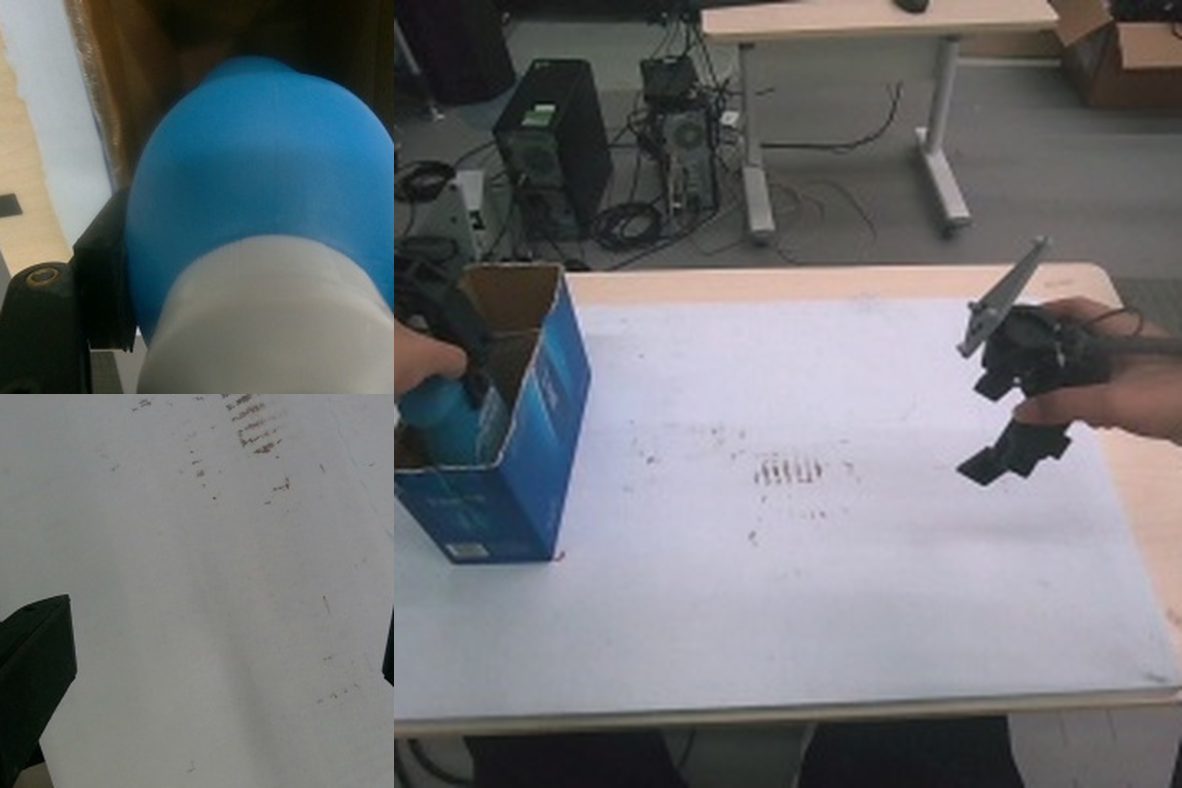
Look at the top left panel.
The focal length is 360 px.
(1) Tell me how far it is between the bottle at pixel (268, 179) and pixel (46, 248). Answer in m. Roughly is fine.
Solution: I'd say 0.32 m.
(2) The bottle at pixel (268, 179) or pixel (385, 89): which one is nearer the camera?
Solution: The bottle at pixel (268, 179).
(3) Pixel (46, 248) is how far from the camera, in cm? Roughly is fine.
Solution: 35 cm, roughly.
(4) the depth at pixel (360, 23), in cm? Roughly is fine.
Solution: It's about 14 cm away.
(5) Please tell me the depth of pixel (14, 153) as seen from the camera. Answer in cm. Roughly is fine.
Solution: The camera is 32 cm from pixel (14, 153).
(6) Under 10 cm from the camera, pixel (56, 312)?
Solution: Yep.
